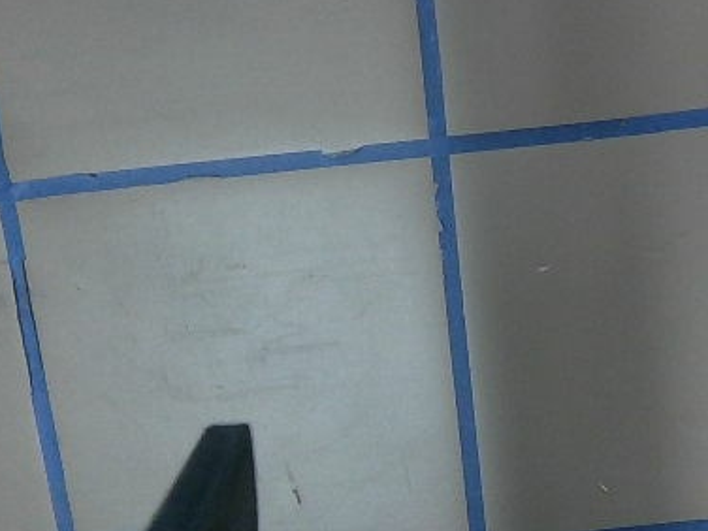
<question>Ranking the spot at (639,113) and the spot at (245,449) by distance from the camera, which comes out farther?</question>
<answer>Looks like the spot at (639,113).</answer>
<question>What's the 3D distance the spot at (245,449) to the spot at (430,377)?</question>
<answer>Close to 14.4 inches.</answer>
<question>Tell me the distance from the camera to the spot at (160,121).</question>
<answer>Roughly 19.2 inches.</answer>
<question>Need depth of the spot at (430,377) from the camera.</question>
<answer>Somewhere near 19.7 inches.</answer>
